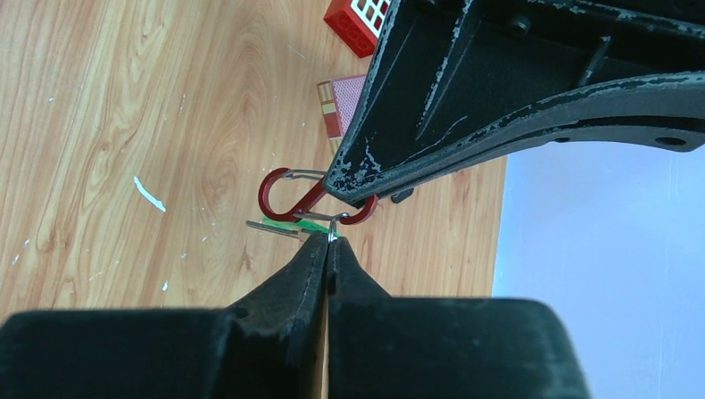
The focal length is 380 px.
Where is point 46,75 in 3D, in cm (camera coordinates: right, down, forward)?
(-19.6, -7.9, 23.7)

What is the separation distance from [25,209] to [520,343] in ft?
0.969

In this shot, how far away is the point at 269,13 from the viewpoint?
35.2 centimetres

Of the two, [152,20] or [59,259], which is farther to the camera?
[152,20]

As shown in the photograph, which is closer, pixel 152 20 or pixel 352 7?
pixel 152 20

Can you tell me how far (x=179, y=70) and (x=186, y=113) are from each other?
33 millimetres

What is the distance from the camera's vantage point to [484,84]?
0.389 feet

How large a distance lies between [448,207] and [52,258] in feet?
1.570

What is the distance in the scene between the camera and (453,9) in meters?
0.122

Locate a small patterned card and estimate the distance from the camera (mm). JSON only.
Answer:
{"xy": [344, 108], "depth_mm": 393}

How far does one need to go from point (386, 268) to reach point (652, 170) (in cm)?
44.4

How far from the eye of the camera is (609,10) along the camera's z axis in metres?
0.096

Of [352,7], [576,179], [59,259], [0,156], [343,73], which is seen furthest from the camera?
[576,179]

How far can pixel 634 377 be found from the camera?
55.0 cm

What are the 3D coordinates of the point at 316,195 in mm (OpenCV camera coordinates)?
(-14, -2, 148)

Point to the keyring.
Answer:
(277, 190)

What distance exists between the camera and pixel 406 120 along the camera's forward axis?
12.9 cm

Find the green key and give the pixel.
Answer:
(292, 228)

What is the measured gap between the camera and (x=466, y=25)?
0.380ft

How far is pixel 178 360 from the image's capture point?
0.105 feet
